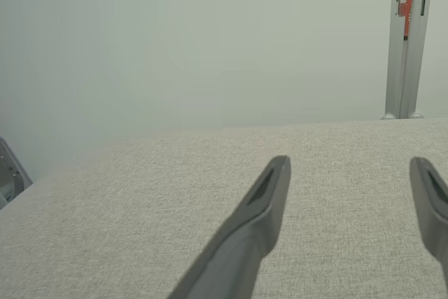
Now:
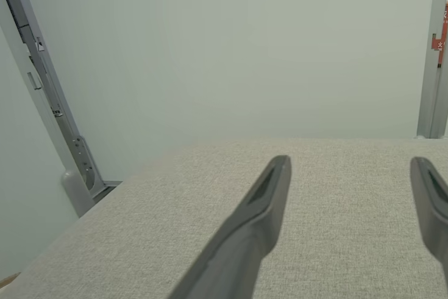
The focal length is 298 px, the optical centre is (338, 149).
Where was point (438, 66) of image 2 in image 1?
[404, 38]
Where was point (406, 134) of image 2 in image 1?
[373, 113]
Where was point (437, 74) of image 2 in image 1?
[404, 46]
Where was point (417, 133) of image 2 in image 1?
[386, 110]
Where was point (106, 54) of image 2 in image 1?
[12, 37]
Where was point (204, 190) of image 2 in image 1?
[101, 207]
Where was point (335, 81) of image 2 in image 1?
[289, 56]
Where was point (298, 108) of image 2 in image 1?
[250, 90]
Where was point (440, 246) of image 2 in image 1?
on the gripper
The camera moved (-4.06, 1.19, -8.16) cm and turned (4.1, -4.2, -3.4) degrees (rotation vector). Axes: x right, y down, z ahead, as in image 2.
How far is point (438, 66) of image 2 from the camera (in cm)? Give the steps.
Match in image 1: (404, 38)
Lens distortion: small
With the camera's turn undone = (404, 38) rotated by (-4.1, 4.2, 3.4) degrees = (431, 64)
Parallax in x = 431 - 438 = -7 px, too small to triangulate
Estimated depth ≈ 74.1 cm
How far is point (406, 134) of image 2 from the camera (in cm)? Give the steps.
Match in image 1: (373, 113)
Lens distortion: small
With the camera's turn undone = (373, 113) rotated by (-4.1, 4.2, 3.4) degrees = (397, 137)
Parallax in x = 397 - 406 = -9 px, too small to triangulate
Estimated depth ≈ 81.7 cm
